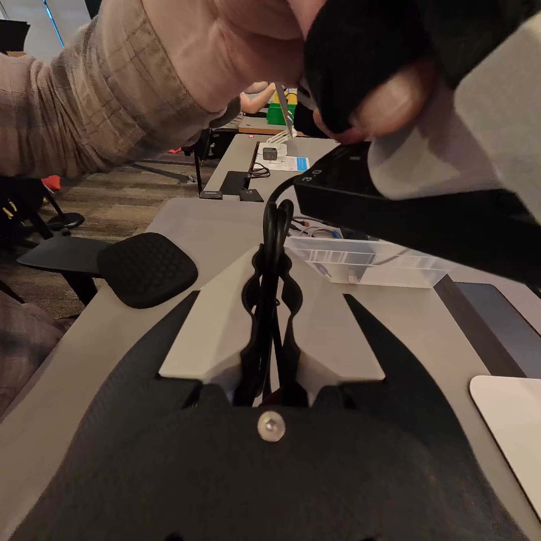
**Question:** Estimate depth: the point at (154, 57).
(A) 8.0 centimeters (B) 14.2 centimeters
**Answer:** (B)

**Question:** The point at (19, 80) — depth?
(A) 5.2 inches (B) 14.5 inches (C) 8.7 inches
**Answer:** (C)

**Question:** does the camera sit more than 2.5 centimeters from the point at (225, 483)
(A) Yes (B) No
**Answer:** (A)

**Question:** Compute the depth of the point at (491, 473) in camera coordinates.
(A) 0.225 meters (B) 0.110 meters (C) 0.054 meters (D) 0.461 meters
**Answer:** (A)

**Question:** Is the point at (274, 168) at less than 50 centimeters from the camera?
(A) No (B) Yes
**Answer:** (A)

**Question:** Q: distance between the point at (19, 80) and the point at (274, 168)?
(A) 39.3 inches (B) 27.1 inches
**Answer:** (A)

